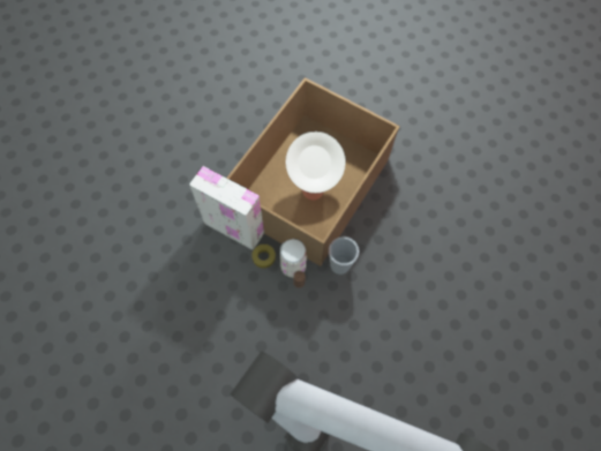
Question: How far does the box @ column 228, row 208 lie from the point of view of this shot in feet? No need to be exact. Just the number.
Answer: 4

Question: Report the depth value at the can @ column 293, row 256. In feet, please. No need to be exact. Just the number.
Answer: 4

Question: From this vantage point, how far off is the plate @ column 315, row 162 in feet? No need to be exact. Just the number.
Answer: 5

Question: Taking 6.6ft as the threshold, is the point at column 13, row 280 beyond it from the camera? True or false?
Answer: False

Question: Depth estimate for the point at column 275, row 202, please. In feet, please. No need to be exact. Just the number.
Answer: 5

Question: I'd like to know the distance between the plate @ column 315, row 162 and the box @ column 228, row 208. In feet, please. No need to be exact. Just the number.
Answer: 1

